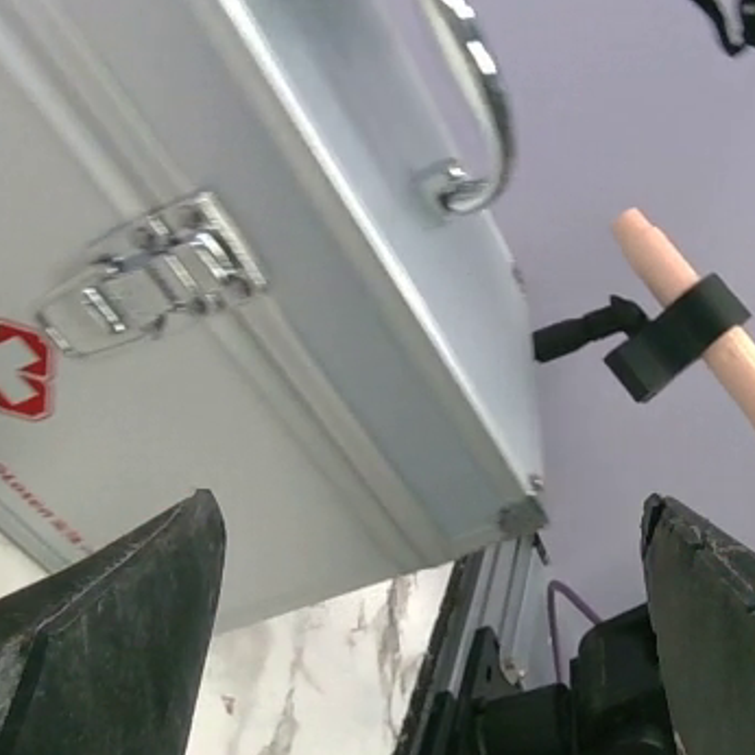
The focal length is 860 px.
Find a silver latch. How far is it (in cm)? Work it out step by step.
Location: (171, 269)
Edges: (120, 228), (165, 332)
Span in pixels = √((165 - 120)² + (332 - 228)²) = 113 px
True span ≈ 2.7 cm
Distance = focal length · true span / span in pixels = 860 · 2.7 / 113 = 20.5 cm
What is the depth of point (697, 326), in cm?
58.0
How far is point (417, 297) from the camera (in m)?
0.22
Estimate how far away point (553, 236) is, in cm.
72.4
